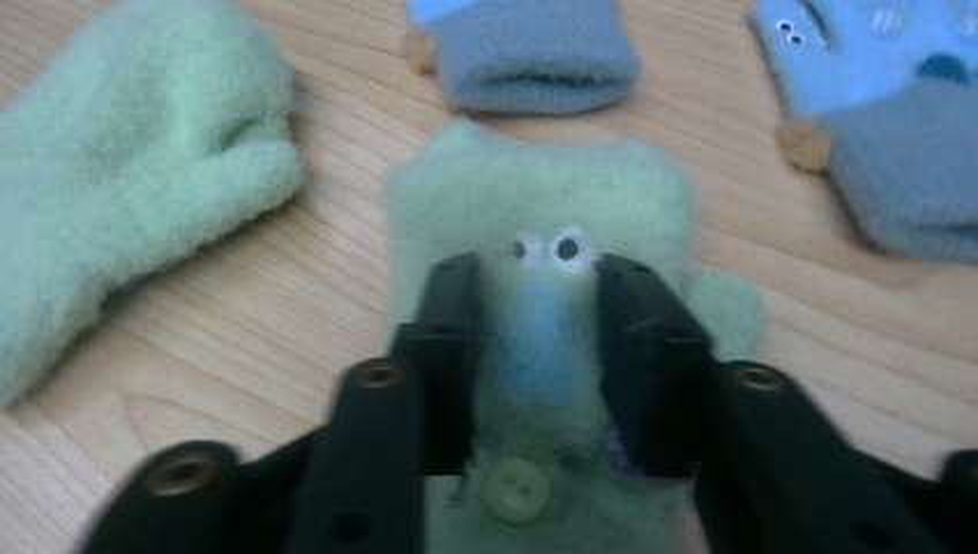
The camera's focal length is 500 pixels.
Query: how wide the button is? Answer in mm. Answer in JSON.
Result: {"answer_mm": 10}
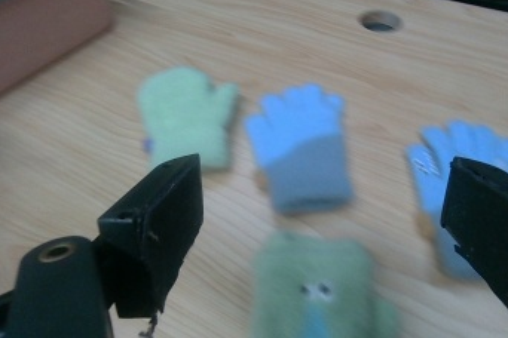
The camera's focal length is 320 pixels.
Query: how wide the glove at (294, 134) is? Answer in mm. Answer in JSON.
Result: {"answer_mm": 71}
